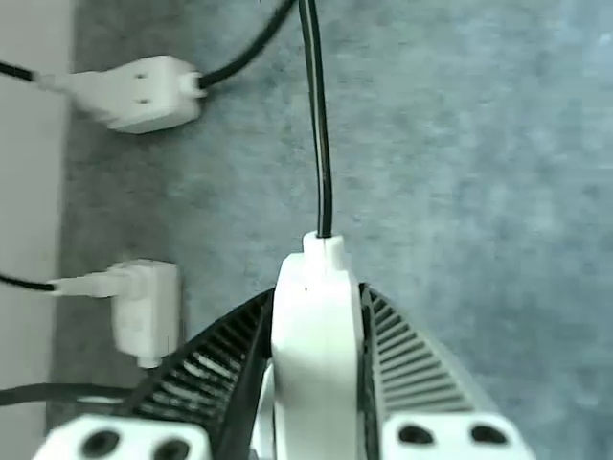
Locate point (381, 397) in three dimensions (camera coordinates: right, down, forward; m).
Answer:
(0.015, 0.032, 0.085)

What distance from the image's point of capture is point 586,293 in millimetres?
143

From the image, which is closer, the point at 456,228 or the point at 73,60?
the point at 456,228

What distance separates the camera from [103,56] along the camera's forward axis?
27.1 cm

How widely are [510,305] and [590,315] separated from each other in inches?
0.94

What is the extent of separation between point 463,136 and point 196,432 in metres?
0.134

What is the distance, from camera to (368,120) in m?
0.178

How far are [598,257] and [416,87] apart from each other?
0.283ft

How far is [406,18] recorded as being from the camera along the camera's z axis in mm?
166

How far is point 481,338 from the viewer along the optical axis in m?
0.159

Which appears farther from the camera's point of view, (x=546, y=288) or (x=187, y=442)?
(x=546, y=288)

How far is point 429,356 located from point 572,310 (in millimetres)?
78

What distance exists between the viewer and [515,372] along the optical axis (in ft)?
0.506

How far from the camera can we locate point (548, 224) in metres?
0.147

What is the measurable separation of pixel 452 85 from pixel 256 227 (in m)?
0.107

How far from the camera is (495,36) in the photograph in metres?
0.151

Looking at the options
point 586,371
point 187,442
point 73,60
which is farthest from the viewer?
point 73,60

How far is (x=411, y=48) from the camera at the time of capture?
166 millimetres

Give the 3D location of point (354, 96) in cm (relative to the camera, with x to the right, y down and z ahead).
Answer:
(2.1, -5.7, 18.1)

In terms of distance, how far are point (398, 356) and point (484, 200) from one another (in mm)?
83

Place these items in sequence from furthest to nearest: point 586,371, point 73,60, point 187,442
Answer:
1. point 73,60
2. point 586,371
3. point 187,442

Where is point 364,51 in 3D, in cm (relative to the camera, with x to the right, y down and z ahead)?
(2.4, -7.4, 17.6)
